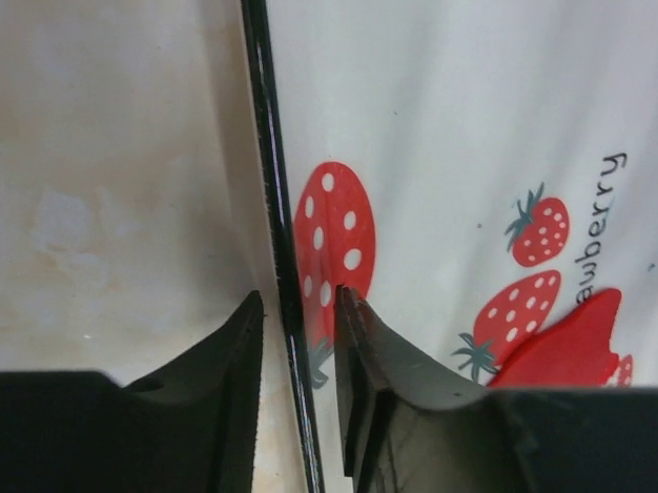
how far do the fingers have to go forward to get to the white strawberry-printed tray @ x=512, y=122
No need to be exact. Approximately 0.06 m.
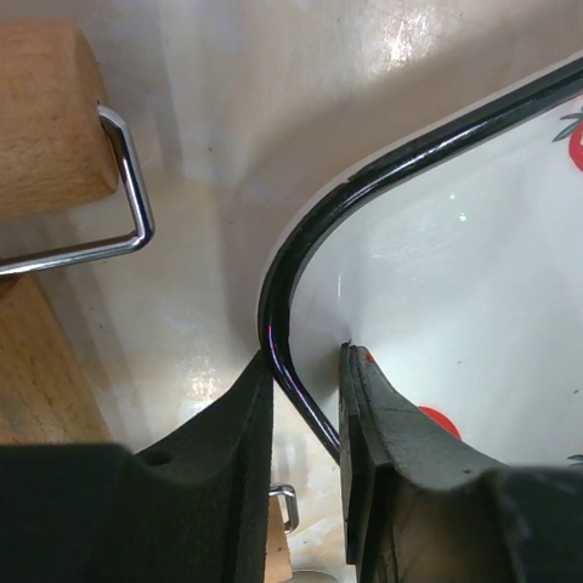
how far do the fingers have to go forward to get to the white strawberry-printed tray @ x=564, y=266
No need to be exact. Approximately 0.02 m.
